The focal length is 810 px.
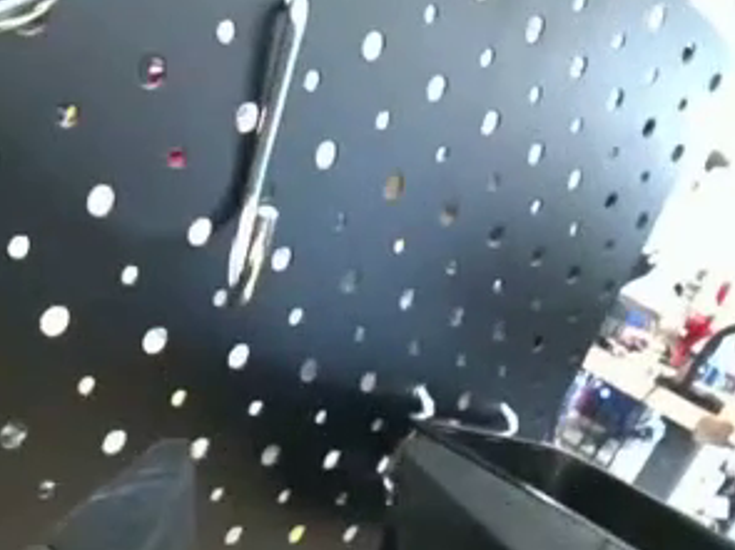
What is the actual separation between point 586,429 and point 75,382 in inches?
84.38

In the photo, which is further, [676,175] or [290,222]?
[676,175]

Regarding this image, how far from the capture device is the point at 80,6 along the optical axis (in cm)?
13.3

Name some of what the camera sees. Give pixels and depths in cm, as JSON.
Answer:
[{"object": "silver hook", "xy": [265, 138], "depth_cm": 17.0}]

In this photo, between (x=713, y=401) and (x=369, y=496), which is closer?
(x=369, y=496)

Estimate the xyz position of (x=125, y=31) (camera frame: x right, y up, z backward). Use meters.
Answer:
(-0.043, 0.043, -0.141)

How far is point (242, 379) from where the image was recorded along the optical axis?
195 mm

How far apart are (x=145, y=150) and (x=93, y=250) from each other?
0.02 meters

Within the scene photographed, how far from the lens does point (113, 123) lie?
0.14 m

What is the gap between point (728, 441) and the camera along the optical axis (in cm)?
205.2

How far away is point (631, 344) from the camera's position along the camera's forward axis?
7.182 feet

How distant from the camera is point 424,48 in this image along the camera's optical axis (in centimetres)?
19.6

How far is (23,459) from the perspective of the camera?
0.516 ft

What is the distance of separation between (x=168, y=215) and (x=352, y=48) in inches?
2.16

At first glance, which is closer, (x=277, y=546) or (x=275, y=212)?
(x=275, y=212)

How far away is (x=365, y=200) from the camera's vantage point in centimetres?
20.1

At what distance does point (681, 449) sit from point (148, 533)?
7.061 ft

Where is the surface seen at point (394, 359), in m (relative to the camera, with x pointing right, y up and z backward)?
(0.007, -0.024, -0.234)
